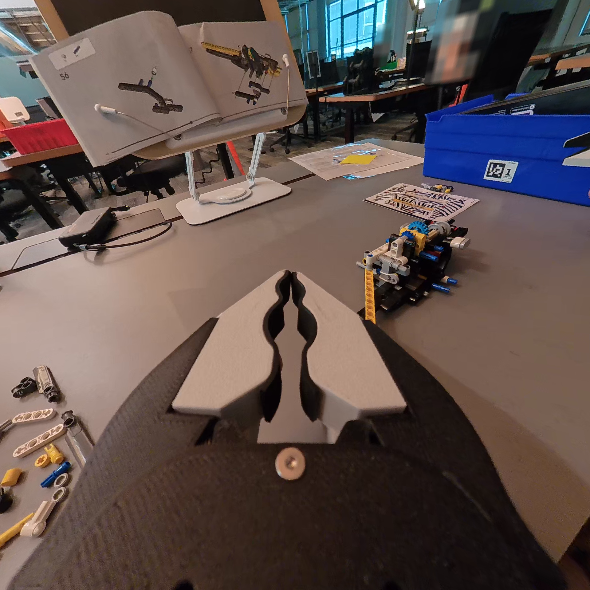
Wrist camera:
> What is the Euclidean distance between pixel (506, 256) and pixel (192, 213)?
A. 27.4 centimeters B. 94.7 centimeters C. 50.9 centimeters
C
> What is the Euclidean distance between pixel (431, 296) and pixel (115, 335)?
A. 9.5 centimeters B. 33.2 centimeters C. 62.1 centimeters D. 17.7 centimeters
B
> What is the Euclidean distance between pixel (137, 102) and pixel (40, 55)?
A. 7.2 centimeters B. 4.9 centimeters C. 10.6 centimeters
C
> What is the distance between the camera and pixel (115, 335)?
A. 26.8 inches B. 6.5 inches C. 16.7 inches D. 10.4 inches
D
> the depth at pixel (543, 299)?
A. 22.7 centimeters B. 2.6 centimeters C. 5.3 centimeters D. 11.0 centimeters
A
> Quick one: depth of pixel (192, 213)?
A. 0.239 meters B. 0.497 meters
B
